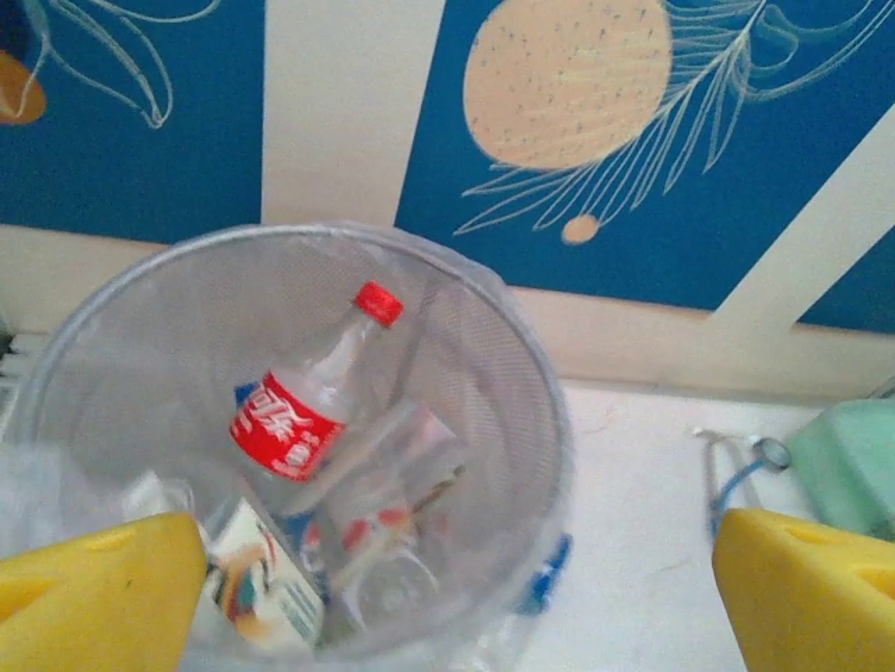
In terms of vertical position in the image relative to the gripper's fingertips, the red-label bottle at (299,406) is further up.
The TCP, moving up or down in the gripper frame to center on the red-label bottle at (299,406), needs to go 10.9 cm down.
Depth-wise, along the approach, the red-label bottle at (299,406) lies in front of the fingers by 20.8 cm.
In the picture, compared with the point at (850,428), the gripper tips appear lower.
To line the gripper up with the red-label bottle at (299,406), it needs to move 9.2 cm to the left.
